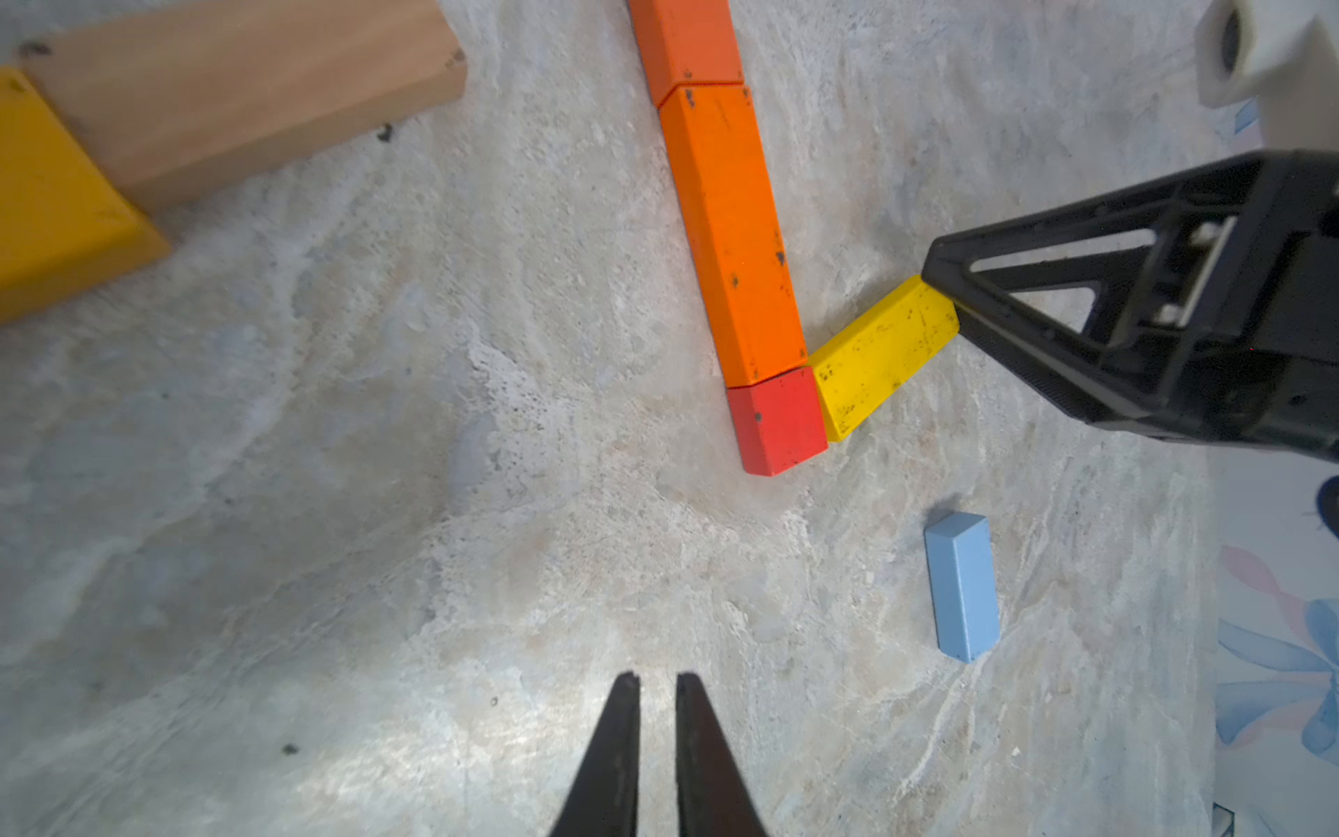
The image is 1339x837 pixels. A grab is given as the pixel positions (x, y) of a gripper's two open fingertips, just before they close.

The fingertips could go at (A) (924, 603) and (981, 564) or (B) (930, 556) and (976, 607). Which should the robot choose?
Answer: A

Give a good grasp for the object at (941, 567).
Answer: [[942, 494], [964, 668]]

